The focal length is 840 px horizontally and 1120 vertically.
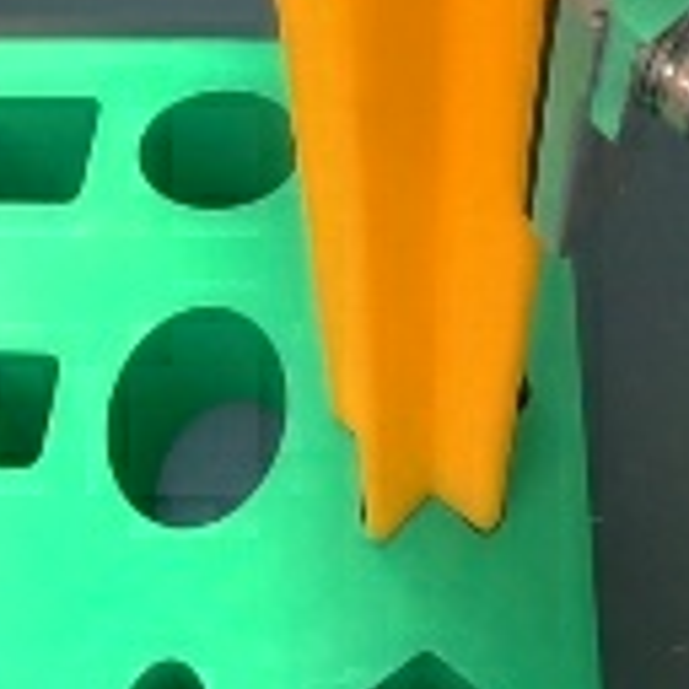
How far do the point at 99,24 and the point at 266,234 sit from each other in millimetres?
165

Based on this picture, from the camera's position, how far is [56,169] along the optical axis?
1.067ft

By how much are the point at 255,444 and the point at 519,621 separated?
0.11m

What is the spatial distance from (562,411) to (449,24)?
13.9cm

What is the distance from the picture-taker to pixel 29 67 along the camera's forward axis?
306 mm

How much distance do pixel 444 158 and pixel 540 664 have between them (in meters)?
0.12

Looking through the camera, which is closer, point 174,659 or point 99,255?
point 174,659

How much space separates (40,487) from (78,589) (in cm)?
2.7

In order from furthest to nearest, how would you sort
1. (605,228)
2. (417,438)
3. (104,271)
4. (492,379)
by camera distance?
1. (605,228)
2. (104,271)
3. (417,438)
4. (492,379)

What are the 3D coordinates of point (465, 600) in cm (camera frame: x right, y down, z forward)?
(3.2, 5.0, 22.5)

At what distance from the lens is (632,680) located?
261mm

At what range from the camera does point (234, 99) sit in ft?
0.97

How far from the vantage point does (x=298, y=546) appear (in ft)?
0.77

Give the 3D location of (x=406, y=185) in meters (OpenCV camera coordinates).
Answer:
(0.010, -0.020, 0.139)

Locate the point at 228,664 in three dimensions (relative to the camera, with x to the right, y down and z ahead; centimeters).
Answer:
(-2.9, 6.1, 22.5)

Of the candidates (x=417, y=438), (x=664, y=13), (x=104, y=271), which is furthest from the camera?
(x=104, y=271)

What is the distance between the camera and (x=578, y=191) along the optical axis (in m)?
0.12

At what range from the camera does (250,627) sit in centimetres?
22.8

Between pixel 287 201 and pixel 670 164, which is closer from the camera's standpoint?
pixel 287 201

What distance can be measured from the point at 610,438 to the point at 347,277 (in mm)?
167

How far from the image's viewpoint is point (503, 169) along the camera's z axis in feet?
0.44

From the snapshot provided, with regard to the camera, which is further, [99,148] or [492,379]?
[99,148]

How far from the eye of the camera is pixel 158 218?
278 mm
